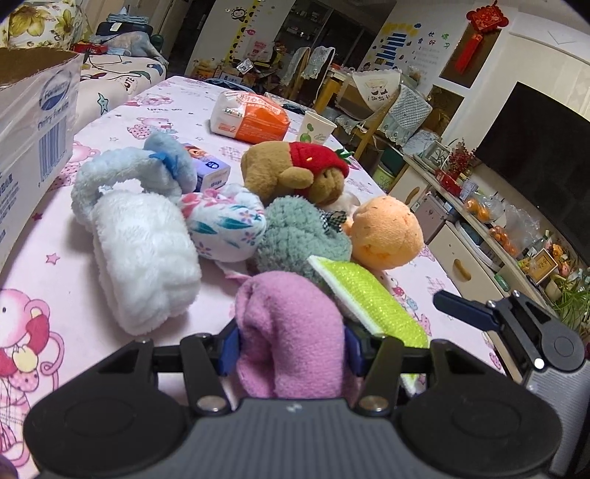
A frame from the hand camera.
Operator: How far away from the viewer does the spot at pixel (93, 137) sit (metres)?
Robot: 0.219m
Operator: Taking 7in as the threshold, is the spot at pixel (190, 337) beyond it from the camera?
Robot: no
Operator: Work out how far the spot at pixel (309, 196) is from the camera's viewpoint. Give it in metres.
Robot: 0.203m
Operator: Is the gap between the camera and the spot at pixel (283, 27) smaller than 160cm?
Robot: no
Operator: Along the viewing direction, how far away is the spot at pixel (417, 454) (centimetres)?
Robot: 4.1cm
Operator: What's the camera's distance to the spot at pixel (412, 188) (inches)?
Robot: 55.2in
